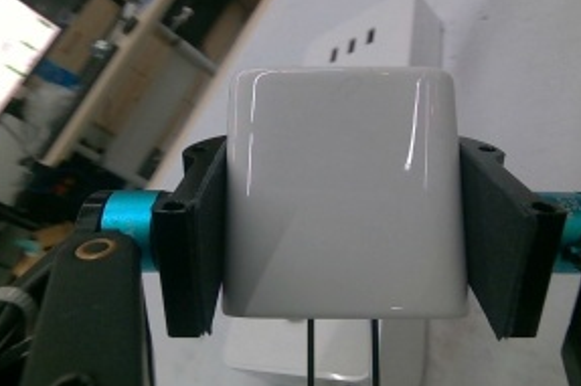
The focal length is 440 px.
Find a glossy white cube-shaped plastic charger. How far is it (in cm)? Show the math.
Position in the image: (345, 229)
Edge pixels: (344, 69), (344, 318)
Apparent size = 318 - 69 = 249 px
Real size ≈ 4.4 cm
Distance = focal length · real size / apparent size = 440 · 4.4 / 249 = 7.8 cm
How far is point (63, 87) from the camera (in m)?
1.60
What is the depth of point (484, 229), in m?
0.07
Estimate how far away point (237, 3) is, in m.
2.66
